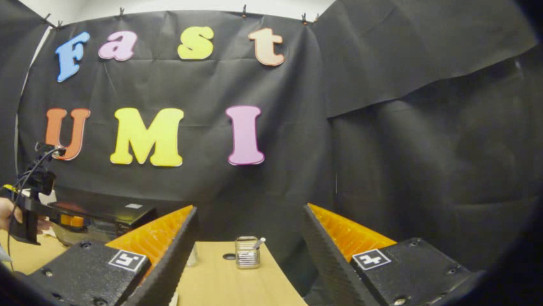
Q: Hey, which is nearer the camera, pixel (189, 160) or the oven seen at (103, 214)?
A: The oven seen at (103, 214)
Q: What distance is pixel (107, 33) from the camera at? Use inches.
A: 27.9 inches
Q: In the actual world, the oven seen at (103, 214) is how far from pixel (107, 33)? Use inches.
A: 44.7 inches
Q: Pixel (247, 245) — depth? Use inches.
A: 25.2 inches
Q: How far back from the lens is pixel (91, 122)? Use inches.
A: 28.3 inches
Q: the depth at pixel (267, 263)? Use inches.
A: 24.7 inches
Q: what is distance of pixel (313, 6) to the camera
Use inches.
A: 52.5 inches
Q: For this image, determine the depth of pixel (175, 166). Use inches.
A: 34.1 inches
